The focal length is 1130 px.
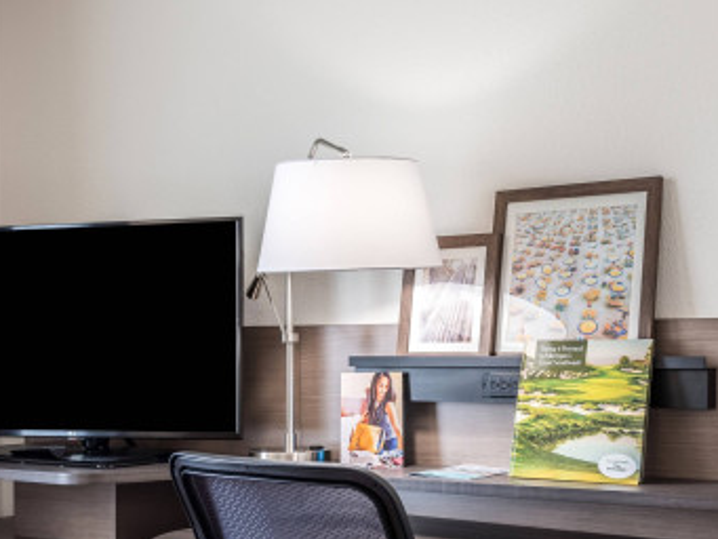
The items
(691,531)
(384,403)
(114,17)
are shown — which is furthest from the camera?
(114,17)

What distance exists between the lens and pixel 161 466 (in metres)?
2.77

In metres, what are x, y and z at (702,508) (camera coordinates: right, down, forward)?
(0.63, 0.44, 2.03)

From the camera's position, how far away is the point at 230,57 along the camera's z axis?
3.14 meters

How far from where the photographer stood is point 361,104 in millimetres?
2883

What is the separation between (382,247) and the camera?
7.99ft

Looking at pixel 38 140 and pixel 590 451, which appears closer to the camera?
pixel 590 451

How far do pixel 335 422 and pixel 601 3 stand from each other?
118 centimetres

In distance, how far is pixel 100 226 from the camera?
2949 mm

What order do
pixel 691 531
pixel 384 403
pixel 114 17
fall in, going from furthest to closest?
pixel 114 17
pixel 384 403
pixel 691 531

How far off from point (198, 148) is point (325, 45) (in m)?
0.49

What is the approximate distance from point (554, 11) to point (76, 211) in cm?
161

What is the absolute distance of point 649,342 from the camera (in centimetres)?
226

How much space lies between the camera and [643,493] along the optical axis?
6.85ft

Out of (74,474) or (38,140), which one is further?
(38,140)

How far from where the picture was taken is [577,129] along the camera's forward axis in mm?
2518

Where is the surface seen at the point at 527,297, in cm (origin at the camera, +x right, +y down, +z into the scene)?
(38, 6, 251)

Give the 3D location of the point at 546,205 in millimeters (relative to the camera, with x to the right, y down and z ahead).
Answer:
(421, -143, 2529)

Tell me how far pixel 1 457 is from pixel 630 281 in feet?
5.49

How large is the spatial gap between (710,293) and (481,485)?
0.62m

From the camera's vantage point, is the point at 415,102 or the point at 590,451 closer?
the point at 590,451

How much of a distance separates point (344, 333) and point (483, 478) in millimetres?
682

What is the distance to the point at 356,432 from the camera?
2646mm
